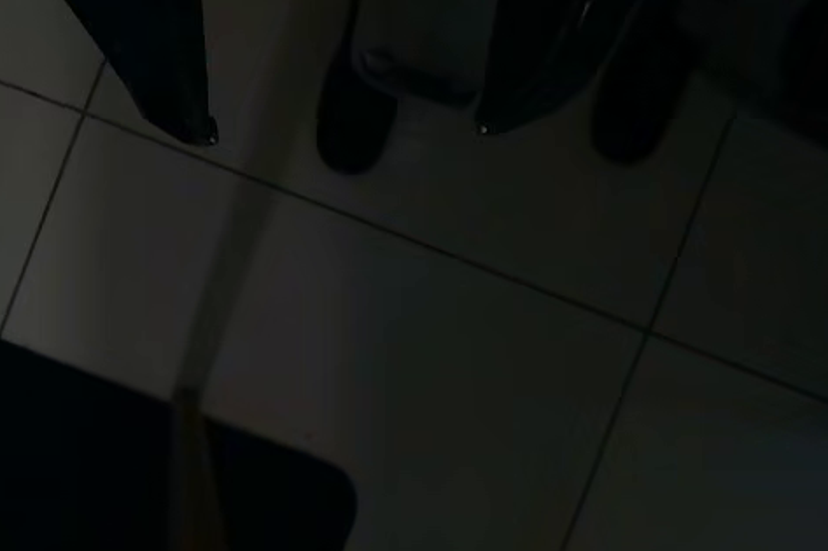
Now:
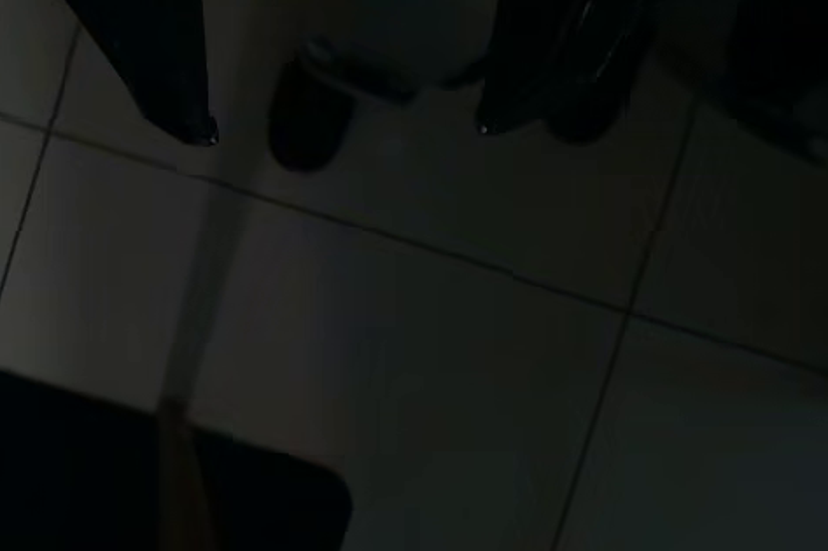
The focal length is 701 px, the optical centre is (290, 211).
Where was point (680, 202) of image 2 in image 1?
[707, 225]
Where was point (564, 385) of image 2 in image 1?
[580, 402]
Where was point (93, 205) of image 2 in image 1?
[122, 189]
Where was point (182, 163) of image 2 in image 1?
[213, 153]
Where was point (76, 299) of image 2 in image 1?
[98, 281]
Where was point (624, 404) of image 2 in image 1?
[639, 425]
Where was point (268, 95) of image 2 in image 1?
[303, 91]
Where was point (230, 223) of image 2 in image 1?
[256, 215]
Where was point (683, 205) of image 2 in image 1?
[711, 229]
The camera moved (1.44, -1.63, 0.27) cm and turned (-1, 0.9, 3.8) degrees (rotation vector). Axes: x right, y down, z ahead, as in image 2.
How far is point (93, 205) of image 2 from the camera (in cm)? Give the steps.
Same point in image 1: (122, 189)
Lens distortion: small
With the camera's turn undone = (122, 189) rotated by (1, -0.9, -3.8) degrees = (109, 188)
Parallax in y = 188 - 205 = -17 px
Pixels from centre = 188 - 211 = -23 px
Depth = (focal length * move down - pixels from centre * move ahead) / parallax = (701 * (-1.63) - (-23) * 0.27) / (-17) = (-1142.63 - (-6.21)) / (-17) = -1136.42 / (-17) = 66.8 cm
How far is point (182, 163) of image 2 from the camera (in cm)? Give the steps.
Same point in image 1: (213, 153)
Lens distortion: small
With the camera's turn undone = (213, 153) rotated by (1, -0.9, -3.8) degrees = (198, 146)
Parallax in y = 146 - 163 = -17 px
Pixels from centre = 146 - 211 = -65 px
Depth = (focal length * move down - pixels from centre * move ahead) / parallax = (701 * (-1.63) - (-65) * 0.27) / (-17) = (-1142.63 - (-17.55)) / (-17) = -1125.08 / (-17) = 66.2 cm
